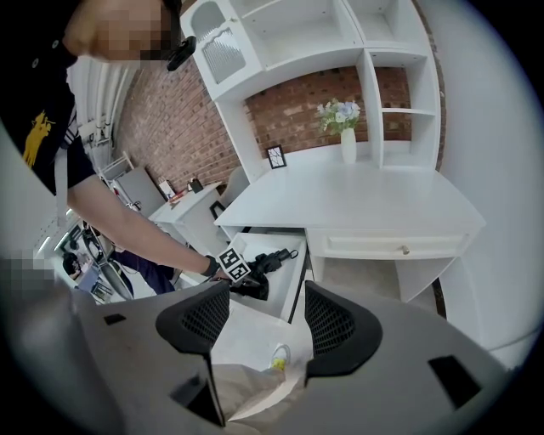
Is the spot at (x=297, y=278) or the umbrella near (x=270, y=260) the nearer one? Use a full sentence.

Comparing the spot at (x=297, y=278) and the umbrella near (x=270, y=260), the smaller distance from the camera belongs to the spot at (x=297, y=278).

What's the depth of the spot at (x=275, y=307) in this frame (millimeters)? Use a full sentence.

The spot at (x=275, y=307) sits 383 mm from the camera.

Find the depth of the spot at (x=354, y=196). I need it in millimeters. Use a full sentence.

The distance between the lens and the spot at (x=354, y=196) is 374 mm.

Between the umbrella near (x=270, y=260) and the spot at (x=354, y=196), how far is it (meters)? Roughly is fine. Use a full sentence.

From the spot at (x=354, y=196) to the umbrella near (x=270, y=260) it is 0.38 m.

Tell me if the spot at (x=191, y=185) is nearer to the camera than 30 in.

Nope

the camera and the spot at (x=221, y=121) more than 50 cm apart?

Yep

